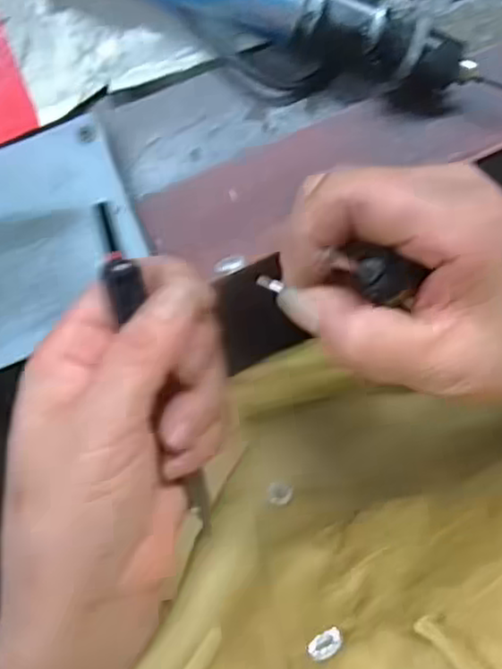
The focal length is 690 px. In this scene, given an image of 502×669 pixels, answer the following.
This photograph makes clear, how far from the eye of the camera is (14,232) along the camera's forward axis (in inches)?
12.10

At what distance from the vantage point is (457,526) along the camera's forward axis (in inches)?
10.27

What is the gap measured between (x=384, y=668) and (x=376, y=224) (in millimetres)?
136

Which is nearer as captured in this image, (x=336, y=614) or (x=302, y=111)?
(x=336, y=614)

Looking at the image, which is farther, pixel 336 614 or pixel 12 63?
pixel 12 63

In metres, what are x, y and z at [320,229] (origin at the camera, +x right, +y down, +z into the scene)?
(0.021, -0.033, 0.209)

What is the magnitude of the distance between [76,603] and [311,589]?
0.090m

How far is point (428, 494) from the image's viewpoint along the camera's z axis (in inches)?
11.57

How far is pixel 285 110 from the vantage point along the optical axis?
0.323 m

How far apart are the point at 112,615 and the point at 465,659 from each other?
11.0 cm

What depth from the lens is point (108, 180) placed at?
311 mm

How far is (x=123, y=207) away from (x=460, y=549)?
0.197 meters

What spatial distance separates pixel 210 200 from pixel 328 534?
0.156 meters

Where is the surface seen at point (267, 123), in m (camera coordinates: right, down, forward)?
(0.008, -0.103, 0.324)

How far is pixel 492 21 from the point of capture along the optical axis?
0.327 metres

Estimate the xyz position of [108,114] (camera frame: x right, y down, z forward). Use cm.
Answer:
(-6.7, -10.4, 31.3)

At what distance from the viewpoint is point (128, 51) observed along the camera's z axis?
1.026ft

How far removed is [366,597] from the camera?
25.5cm

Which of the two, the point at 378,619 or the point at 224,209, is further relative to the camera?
the point at 224,209

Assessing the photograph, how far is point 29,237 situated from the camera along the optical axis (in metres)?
0.307

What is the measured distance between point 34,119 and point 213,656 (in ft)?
0.766
